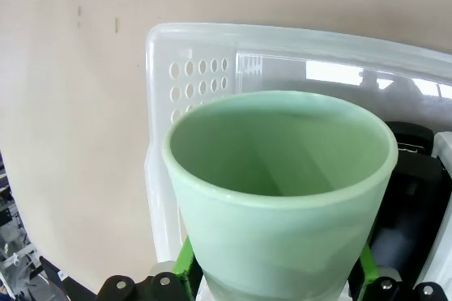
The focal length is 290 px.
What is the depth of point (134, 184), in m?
0.264
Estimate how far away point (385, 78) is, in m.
0.158
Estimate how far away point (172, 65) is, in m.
0.135
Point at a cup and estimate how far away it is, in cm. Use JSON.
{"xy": [279, 174], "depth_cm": 13.9}
